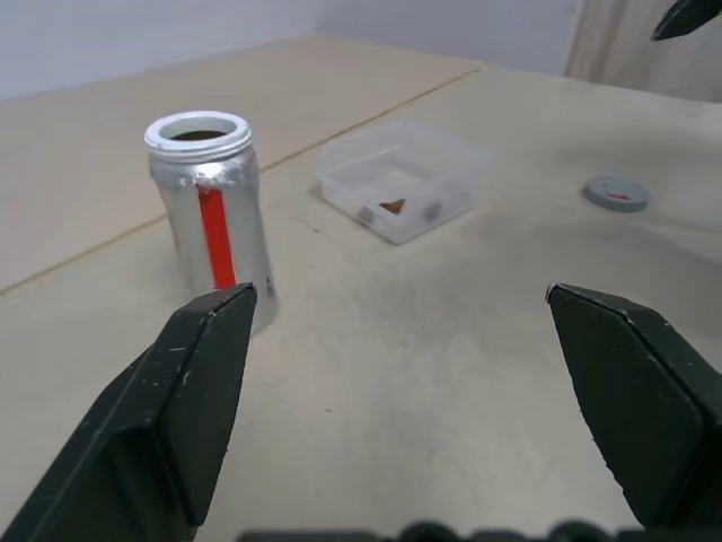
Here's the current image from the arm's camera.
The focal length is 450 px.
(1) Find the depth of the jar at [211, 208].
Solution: 7.9 inches, roughly.
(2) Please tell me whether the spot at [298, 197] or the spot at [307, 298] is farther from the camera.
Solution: The spot at [298, 197] is the farther one.
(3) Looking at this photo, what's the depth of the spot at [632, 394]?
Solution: About 2.8 inches from the camera.
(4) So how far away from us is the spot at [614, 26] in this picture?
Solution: I'd say 33.2 inches.
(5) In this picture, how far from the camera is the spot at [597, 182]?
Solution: The camera is 15.2 inches from the spot at [597, 182].
